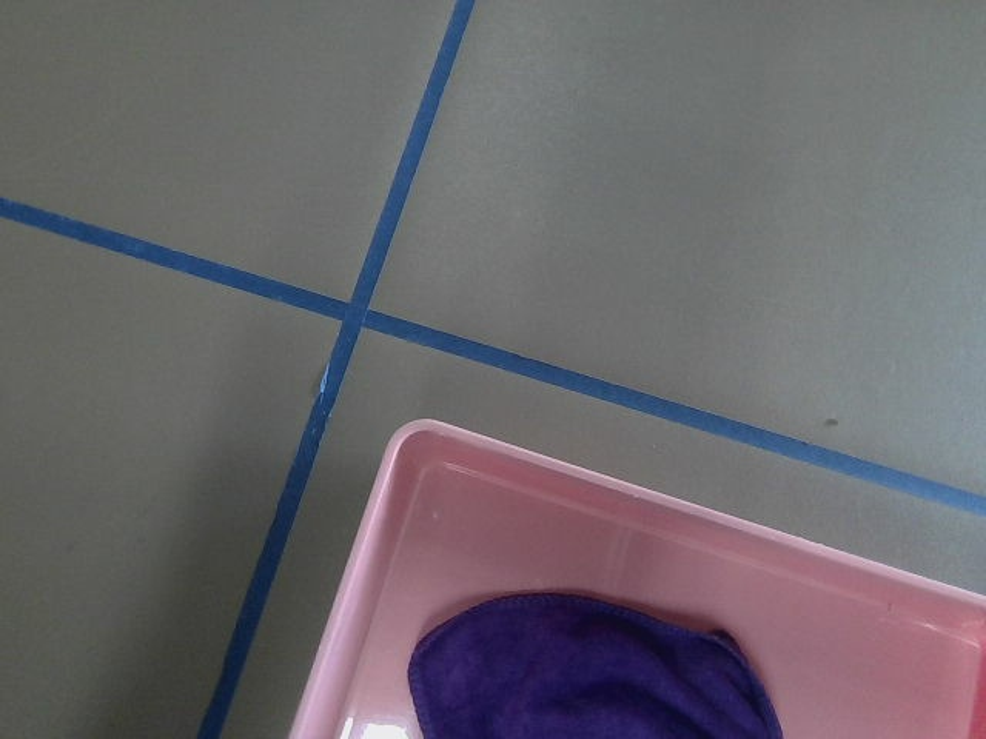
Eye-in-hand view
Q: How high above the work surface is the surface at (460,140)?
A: 0.0 centimetres
